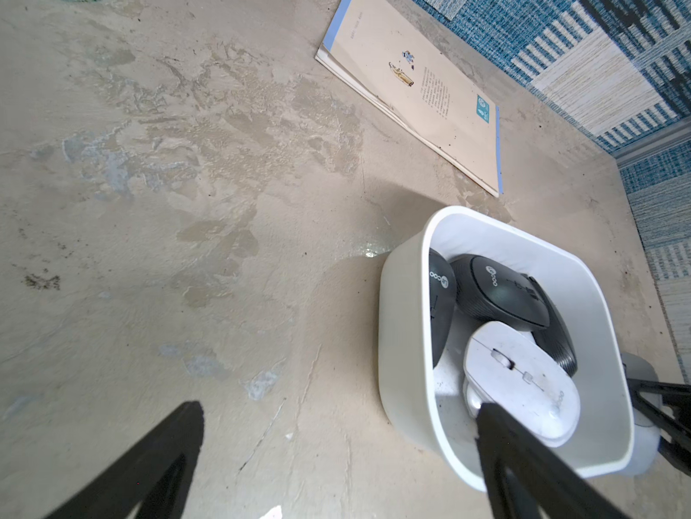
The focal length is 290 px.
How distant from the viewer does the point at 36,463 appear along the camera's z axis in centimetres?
12.5

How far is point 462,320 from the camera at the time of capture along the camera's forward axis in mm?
272

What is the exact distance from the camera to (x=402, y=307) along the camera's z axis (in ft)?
0.628

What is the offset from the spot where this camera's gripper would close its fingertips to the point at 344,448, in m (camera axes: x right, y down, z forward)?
(0.000, 0.067, 0.096)

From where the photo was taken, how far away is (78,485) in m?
0.130

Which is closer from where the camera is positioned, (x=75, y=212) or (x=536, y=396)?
(x=75, y=212)

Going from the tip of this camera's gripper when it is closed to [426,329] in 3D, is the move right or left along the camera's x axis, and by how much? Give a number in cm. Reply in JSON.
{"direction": "right", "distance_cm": 4.5}

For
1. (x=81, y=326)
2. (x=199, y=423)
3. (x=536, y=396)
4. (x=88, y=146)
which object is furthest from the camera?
(x=536, y=396)

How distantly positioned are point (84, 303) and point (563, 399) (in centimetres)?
30.9

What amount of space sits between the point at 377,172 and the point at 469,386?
18.8 cm

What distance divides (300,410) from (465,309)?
0.151 meters

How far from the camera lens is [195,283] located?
6.83 inches

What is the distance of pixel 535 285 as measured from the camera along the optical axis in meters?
0.282

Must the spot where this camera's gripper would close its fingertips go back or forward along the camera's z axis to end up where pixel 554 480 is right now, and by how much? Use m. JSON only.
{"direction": "back", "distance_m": 0.031}

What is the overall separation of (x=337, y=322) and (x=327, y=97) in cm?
19.1

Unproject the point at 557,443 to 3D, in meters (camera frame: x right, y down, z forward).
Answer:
(0.154, 0.125, 0.214)

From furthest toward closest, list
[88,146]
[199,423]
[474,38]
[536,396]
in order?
1. [474,38]
2. [536,396]
3. [88,146]
4. [199,423]

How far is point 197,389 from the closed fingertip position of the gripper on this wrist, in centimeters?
10.5

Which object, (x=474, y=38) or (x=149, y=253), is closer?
(x=149, y=253)

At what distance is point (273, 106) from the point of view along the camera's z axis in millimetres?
233

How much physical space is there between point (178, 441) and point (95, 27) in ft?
0.790

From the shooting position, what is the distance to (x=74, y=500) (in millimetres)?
61

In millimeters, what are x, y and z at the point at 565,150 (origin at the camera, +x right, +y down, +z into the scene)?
(401, -186, 524)

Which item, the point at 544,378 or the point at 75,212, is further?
the point at 544,378

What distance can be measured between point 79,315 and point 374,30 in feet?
1.178

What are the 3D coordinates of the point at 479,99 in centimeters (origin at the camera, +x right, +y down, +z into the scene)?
(18.8, -21.0, 40.1)

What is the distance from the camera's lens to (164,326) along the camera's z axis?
0.526 ft
